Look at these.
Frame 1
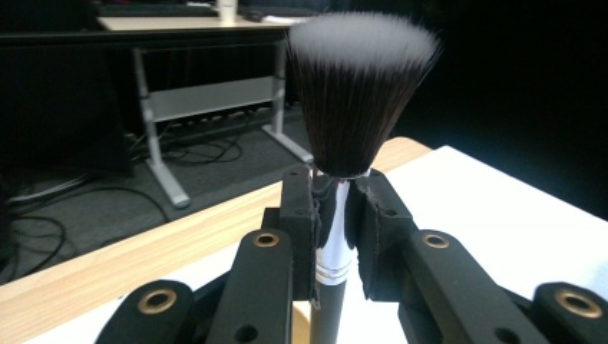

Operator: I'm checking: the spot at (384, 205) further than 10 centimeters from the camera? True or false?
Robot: False
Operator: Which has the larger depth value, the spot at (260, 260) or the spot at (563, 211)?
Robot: spot at (563, 211)
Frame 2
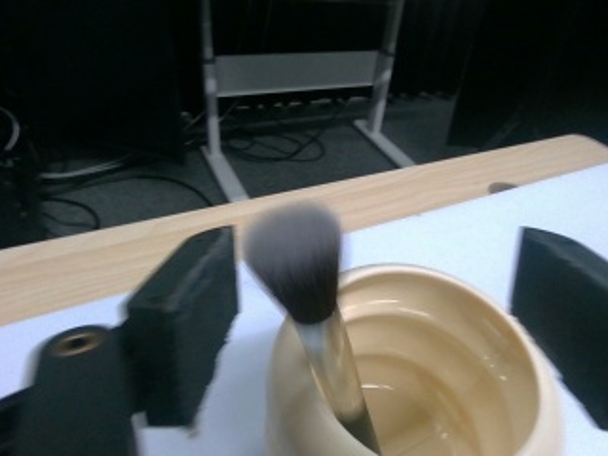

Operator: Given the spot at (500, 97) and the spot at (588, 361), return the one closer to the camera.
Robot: spot at (588, 361)
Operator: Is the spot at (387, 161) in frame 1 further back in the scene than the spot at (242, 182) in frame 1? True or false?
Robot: False
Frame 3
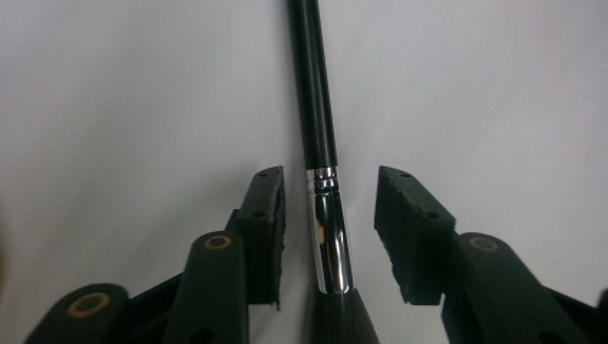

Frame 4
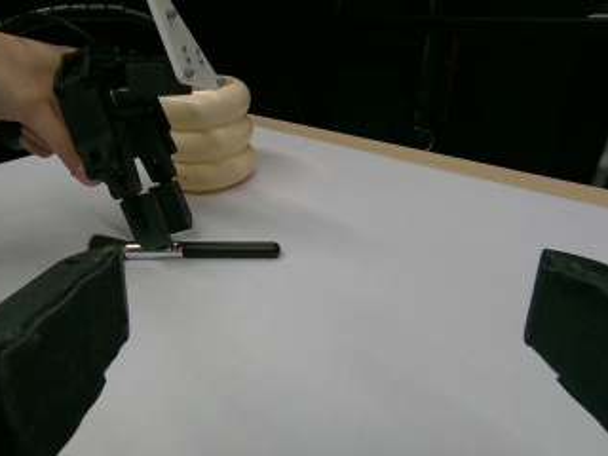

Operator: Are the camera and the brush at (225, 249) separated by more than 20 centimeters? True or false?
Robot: True
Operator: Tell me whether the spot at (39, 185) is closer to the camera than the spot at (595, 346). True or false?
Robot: False
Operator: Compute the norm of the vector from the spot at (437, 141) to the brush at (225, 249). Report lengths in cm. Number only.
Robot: 177.7
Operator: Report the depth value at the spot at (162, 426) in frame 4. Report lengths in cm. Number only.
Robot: 19.6
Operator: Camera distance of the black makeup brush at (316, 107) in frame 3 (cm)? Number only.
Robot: 11.5
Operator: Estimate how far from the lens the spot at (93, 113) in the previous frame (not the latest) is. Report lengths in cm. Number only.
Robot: 11.0
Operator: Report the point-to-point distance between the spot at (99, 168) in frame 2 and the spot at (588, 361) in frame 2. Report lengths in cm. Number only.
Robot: 180.9
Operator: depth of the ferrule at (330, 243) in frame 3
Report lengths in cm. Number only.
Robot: 10.8
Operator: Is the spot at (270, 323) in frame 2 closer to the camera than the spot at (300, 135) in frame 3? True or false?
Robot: False
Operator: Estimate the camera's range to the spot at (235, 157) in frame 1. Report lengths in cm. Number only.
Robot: 184.0
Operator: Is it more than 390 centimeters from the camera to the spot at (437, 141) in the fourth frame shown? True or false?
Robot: False
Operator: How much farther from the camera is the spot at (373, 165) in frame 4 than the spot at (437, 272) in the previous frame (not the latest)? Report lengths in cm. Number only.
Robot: 38.8
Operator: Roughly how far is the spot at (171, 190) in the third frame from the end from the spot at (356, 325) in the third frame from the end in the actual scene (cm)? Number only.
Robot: 152.0
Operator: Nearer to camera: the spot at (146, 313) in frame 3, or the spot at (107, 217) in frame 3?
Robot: spot at (146, 313) in frame 3
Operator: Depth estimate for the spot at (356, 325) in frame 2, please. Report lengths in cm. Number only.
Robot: 18.7
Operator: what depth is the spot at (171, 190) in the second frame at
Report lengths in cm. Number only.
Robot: 160.4
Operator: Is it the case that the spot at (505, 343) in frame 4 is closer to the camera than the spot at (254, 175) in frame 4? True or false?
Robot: True
